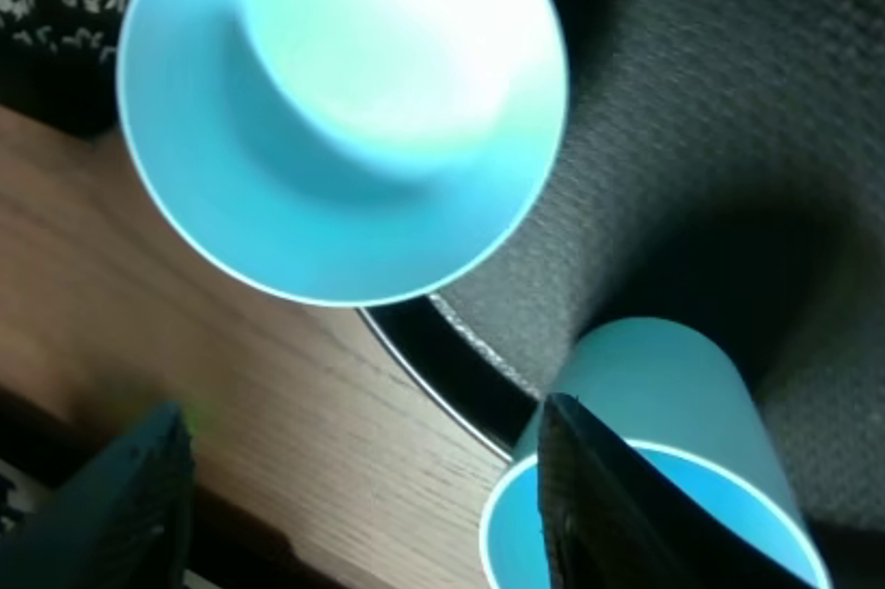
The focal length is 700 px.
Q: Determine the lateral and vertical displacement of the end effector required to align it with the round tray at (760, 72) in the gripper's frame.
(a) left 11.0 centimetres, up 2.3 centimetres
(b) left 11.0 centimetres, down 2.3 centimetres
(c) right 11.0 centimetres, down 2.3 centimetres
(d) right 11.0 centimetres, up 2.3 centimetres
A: (d) right 11.0 centimetres, up 2.3 centimetres
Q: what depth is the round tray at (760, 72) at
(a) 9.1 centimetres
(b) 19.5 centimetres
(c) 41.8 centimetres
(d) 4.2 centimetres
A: (b) 19.5 centimetres
